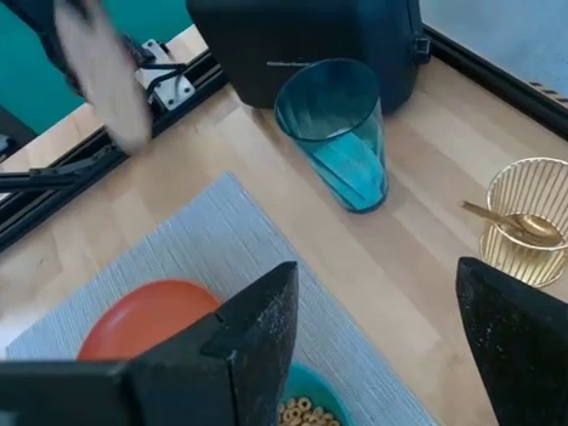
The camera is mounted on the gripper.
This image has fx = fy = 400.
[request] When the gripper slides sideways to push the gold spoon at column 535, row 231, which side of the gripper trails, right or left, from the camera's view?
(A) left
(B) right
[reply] (A) left
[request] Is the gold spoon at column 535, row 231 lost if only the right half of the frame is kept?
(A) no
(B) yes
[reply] (A) no
